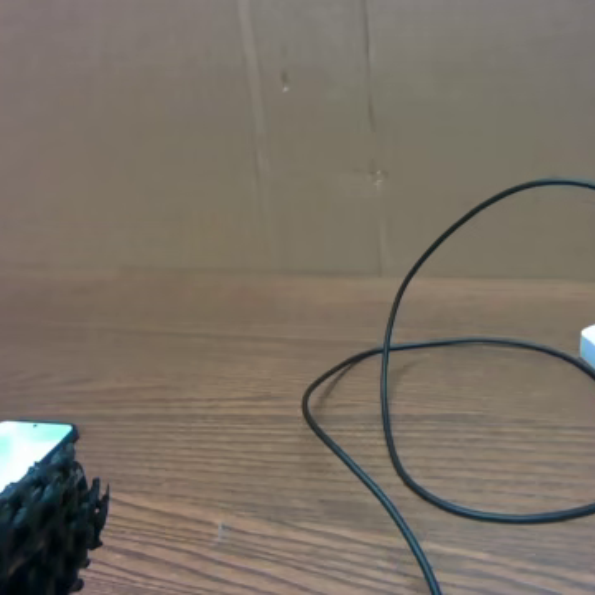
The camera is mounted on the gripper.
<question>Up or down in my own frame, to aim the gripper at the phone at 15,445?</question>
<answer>down</answer>
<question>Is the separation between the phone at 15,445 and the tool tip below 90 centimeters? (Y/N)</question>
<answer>Y</answer>
